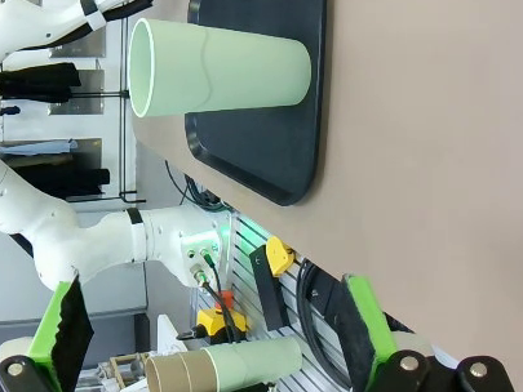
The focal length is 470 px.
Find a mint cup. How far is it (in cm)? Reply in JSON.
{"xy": [187, 68], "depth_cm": 37.4}
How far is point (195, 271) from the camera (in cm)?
95.4
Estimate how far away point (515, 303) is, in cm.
23.5
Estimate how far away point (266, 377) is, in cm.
69.2
